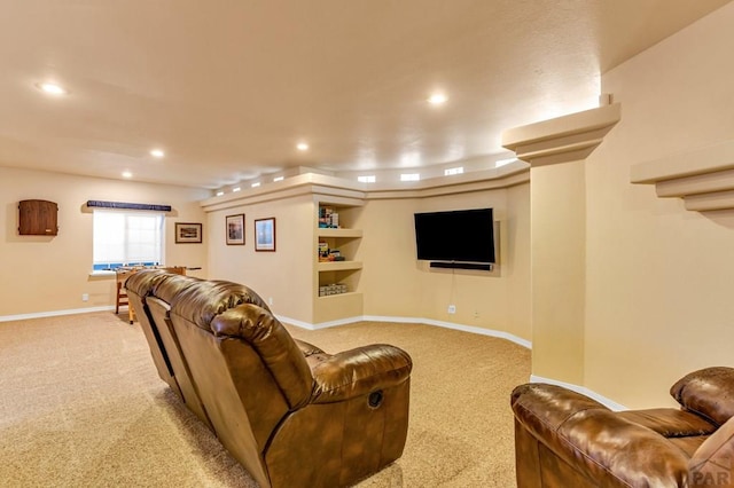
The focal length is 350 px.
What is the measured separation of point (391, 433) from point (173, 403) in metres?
1.86

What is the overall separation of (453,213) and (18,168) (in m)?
6.95

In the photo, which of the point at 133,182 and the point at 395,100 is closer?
the point at 395,100

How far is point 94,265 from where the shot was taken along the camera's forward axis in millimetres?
6496

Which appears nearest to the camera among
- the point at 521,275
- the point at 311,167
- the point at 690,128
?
the point at 690,128

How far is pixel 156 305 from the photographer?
6.63 feet

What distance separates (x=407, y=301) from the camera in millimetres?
5605

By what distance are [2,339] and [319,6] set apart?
5.70m

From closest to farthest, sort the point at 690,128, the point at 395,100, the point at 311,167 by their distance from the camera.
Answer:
the point at 690,128 < the point at 395,100 < the point at 311,167

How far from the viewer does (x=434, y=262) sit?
536cm

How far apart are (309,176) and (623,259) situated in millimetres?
3719

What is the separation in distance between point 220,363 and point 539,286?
8.55 feet

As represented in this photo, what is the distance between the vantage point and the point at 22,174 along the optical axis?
18.8 ft

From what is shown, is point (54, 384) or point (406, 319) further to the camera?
point (406, 319)

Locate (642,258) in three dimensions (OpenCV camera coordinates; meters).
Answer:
(1.85, 0.10, 2.34)

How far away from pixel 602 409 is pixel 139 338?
512cm

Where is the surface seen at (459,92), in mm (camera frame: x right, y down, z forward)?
(768, -1264, 2910)

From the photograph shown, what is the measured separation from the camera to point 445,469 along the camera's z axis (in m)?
1.92

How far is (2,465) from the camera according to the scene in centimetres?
197

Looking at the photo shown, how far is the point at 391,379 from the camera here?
5.81ft

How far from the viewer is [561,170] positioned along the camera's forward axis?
2.85m

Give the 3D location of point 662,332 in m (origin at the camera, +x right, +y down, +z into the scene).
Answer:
(1.88, 0.57, 2.23)
